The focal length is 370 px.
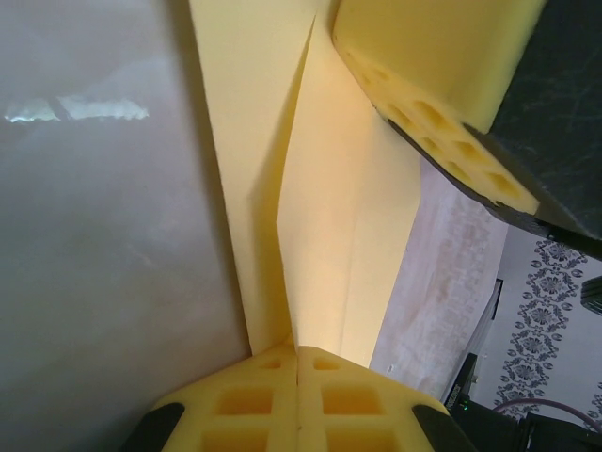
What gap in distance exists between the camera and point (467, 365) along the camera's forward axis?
42.9cm

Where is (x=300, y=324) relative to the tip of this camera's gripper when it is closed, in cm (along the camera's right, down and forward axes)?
(0.1, -1.0, 0.1)

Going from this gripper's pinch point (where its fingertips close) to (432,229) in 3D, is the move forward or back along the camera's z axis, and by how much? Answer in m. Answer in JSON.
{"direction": "forward", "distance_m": 0.098}

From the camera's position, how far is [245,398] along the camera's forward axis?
0.07m

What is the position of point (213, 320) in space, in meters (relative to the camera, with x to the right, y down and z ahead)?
(-0.016, 0.019, 0.075)

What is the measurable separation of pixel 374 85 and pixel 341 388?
0.210 feet

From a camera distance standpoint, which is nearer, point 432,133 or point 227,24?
point 227,24

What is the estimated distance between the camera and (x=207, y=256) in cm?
7.0

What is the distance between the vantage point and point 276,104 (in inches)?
2.74

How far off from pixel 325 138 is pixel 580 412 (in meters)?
0.79

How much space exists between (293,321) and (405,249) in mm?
89

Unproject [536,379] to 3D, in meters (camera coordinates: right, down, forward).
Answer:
(0.433, 0.270, 0.656)

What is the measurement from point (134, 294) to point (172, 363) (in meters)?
0.02

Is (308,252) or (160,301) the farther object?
(308,252)

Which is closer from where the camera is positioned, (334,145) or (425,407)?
(425,407)

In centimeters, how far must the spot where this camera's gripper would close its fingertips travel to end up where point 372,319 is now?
5.5

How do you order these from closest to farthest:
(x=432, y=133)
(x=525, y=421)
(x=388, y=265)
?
(x=432, y=133) → (x=388, y=265) → (x=525, y=421)

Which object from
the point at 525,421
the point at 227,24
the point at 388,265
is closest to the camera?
the point at 227,24

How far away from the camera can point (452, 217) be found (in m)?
0.22

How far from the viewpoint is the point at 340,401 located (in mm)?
72

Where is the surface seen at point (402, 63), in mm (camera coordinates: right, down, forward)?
(18, -28, 63)

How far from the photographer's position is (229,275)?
76 millimetres

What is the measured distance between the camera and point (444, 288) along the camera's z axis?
0.831 ft

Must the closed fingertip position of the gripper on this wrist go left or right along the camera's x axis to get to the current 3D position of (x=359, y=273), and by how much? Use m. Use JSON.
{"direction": "right", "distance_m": 0.020}

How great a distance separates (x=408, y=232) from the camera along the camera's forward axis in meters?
0.15

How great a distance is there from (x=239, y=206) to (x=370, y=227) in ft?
0.20

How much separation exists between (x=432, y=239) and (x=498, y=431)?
0.28 meters
